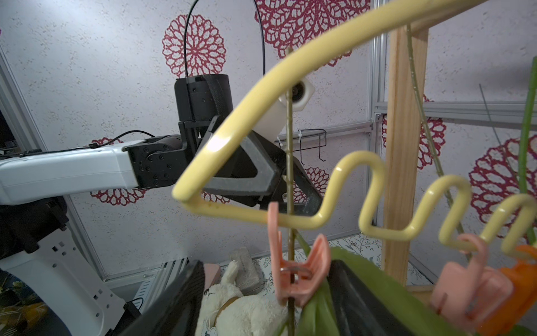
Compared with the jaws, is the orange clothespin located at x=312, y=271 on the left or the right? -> right
